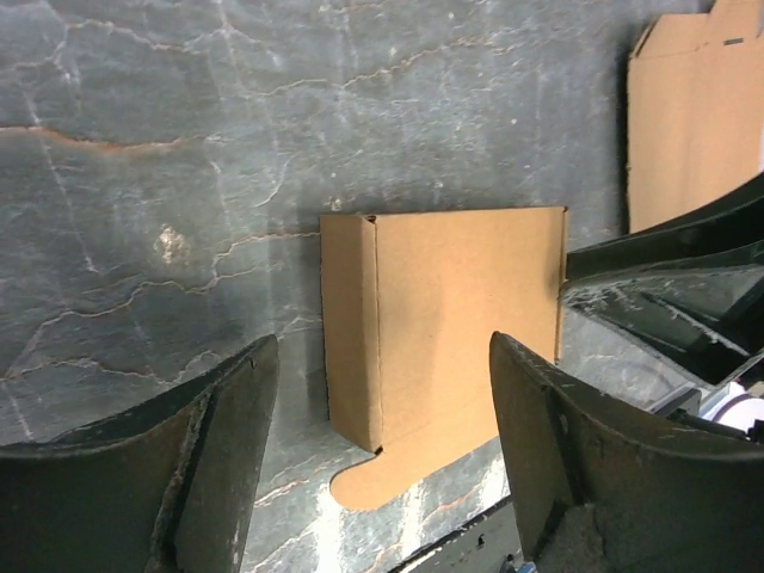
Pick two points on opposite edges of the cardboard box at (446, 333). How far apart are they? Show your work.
Actual size ≈ 10.2 cm
Opposite edges: (442, 212), (451, 460)
Apparent size = √((451 − 442)² + (460 − 212)²) = 248 px
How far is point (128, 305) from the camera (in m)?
0.128
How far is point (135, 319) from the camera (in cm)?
13.0
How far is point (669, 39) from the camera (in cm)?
34.1
